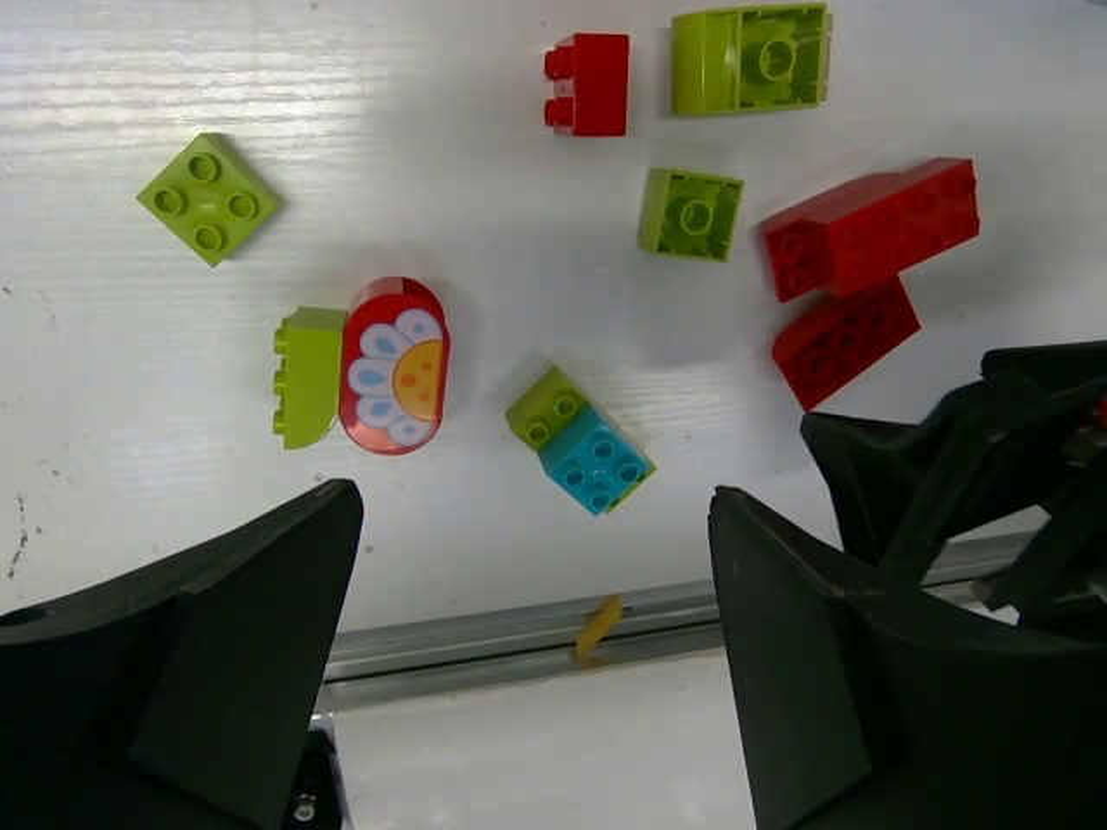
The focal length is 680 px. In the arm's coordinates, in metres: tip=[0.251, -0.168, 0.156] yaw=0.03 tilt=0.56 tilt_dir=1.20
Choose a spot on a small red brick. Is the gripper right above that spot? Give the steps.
Small red brick: at (588, 83)
Spot straight below the gripper: (457, 336)
Error right in the picture ≈ 0.044 m
Error up in the picture ≈ 0.093 m
Picture right, in the arm's axes = (cos(yaw), sin(yaw)) = (cos(0.03), sin(0.03)) = (1.000, 0.030)
Picture up, in the arm's axes = (-sin(yaw), cos(yaw)) = (-0.030, 1.000)
Move = error right · picture right + error up · picture up = 0.044 · (1.000, 0.030) + 0.093 · (-0.030, 1.000) = (0.041, 0.094) m
New position = tip + move = (0.251, -0.168) + (0.041, 0.094) = (0.292, -0.074) m
Distance to move = √(0.041² + 0.094²) = 0.103 m
Lined up (within 0.02 m)? 0.103 ≥ 0.02, so no
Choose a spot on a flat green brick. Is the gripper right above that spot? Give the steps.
Flat green brick: at (210, 194)
Spot straight below the gripper: (457, 336)
Error right in the picture ≈ -0.083 m
Error up in the picture ≈ 0.058 m
Picture right, in the arm's axes = (cos(yaw), sin(yaw)) = (cos(0.03), sin(0.03)) = (1.000, 0.030)
Picture up, in the arm's axes = (-sin(yaw), cos(yaw)) = (-0.030, 1.000)
Move = error right · picture right + error up · picture up = -0.083 · (1.000, 0.030) + 0.058 · (-0.030, 1.000) = (-0.085, 0.056) m
New position = tip + move = (0.251, -0.168) + (-0.085, 0.056) = (0.166, -0.112) m
Distance to move = √((-0.085)² + 0.056²) = 0.102 m
Lined up (within 0.02 m)? 0.102 ≥ 0.02, so no
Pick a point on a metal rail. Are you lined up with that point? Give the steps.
Metal rail: at (521, 632)
Spot straight below the gripper: (457, 336)
Error right in the picture ≈ 0.027 m
Error up in the picture ≈ -0.160 m
Picture right, in the arm's axes = (cos(yaw), sin(yaw)) = (cos(0.03), sin(0.03)) = (1.000, 0.030)
Picture up, in the arm's axes = (-sin(yaw), cos(yaw)) = (-0.030, 1.000)
Move = error right · picture right + error up · picture up = 0.027 · (1.000, 0.030) + (-0.160) · (-0.030, 1.000) = (0.032, -0.159) m
New position = tip + move = (0.251, -0.168) + (0.032, -0.159) = (0.283, -0.327) m
Distance to move = √(0.032² + (-0.159)²) = 0.162 m
Lined up (within 0.02 m)? 0.162 ≥ 0.02, so no
